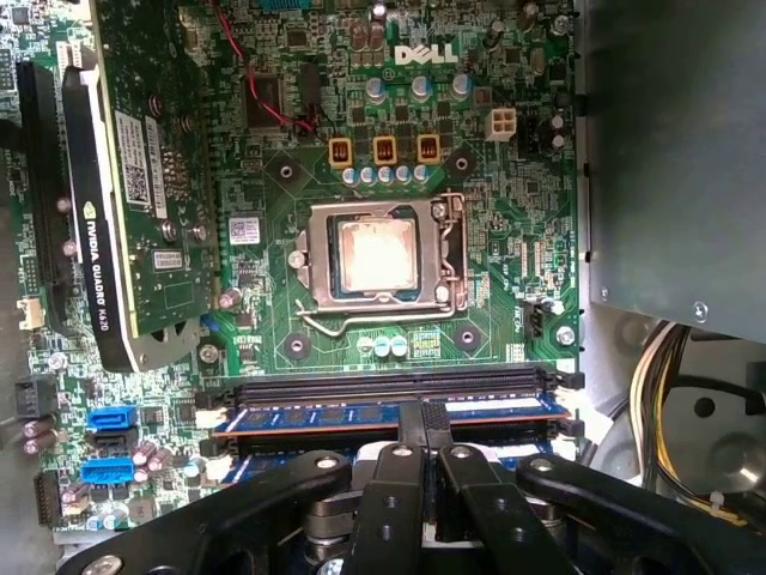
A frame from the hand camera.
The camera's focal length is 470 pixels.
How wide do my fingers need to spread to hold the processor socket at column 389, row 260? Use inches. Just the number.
2.0

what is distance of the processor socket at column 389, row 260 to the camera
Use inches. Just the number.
7.9

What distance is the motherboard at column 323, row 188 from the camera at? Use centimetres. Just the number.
20.2

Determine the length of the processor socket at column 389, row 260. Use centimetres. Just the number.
7.3

